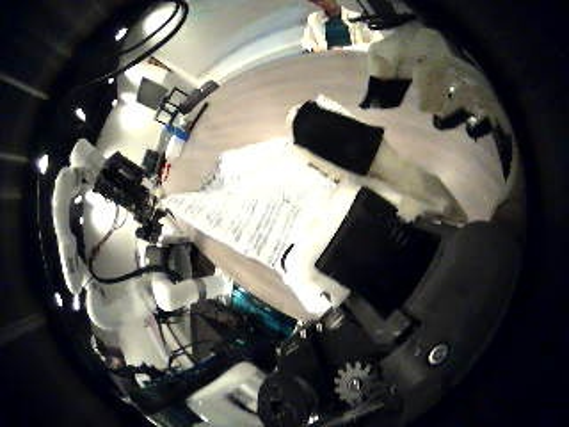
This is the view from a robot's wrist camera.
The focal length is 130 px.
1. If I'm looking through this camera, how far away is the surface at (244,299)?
50.8 cm
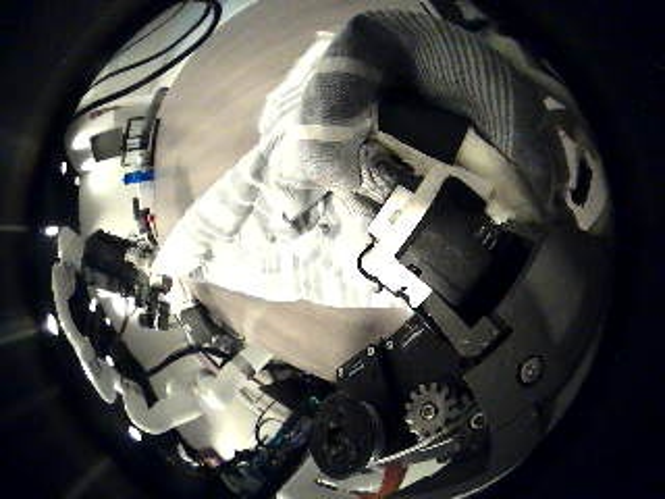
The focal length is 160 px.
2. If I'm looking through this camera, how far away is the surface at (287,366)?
53.7 cm
